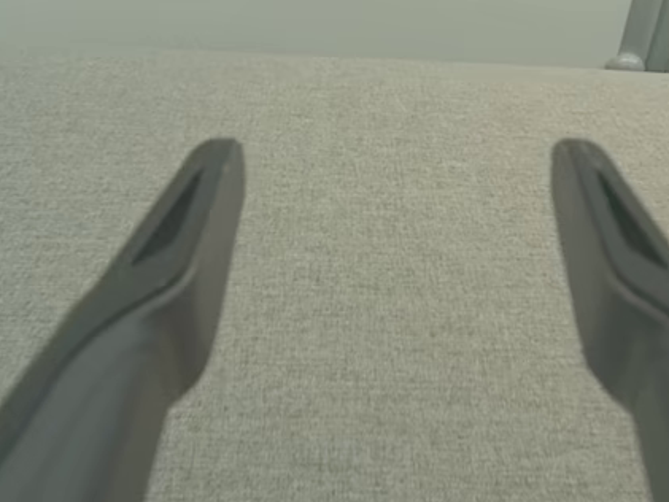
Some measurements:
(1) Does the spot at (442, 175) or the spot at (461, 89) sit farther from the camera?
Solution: The spot at (461, 89).
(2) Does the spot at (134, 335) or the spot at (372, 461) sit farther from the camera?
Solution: The spot at (372, 461).
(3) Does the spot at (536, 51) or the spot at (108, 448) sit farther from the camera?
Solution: The spot at (536, 51).
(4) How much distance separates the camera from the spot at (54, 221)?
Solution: 301 millimeters.
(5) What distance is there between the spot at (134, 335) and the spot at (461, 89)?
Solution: 345 millimeters.
